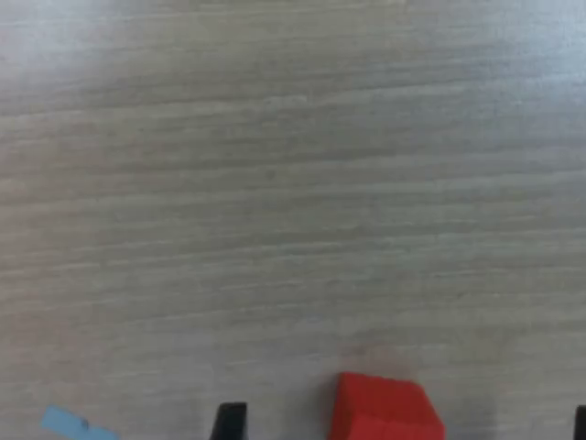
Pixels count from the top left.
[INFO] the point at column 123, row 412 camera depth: 169 millimeters
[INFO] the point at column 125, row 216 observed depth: 159 millimeters
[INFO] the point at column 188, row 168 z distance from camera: 158 millimeters
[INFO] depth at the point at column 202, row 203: 160 millimeters
